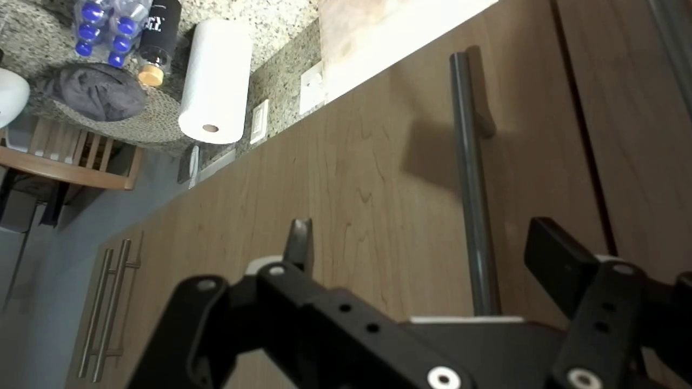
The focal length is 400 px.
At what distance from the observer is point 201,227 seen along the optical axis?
49.5 centimetres

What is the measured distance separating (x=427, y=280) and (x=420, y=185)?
0.203ft

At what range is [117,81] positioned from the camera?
102.8cm

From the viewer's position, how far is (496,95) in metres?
0.24

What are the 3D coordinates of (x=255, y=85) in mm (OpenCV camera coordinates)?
(-281, -336, 1204)

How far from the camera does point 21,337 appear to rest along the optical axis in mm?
3561

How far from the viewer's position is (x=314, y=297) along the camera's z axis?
97 millimetres

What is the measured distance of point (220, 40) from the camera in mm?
1030

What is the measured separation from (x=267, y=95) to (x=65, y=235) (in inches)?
115.22

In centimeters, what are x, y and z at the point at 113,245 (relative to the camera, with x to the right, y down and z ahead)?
(-45.6, 9.8, 77.1)

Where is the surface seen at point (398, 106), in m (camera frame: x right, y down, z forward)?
(0.037, -0.065, 0.292)

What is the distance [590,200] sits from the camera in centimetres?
18.5

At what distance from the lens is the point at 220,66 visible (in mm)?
1003

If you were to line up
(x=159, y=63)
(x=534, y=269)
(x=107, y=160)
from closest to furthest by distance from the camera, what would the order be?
1. (x=534, y=269)
2. (x=159, y=63)
3. (x=107, y=160)

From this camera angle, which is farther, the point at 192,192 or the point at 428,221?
the point at 192,192

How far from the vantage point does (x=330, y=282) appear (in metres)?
0.29

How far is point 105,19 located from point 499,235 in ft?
3.09

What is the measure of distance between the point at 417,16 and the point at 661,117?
586mm

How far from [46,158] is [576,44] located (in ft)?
5.83

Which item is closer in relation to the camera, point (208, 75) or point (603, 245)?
point (603, 245)

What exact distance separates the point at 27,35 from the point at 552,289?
1206 mm

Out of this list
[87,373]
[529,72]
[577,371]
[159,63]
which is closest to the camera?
[577,371]

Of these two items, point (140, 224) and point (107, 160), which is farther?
point (107, 160)
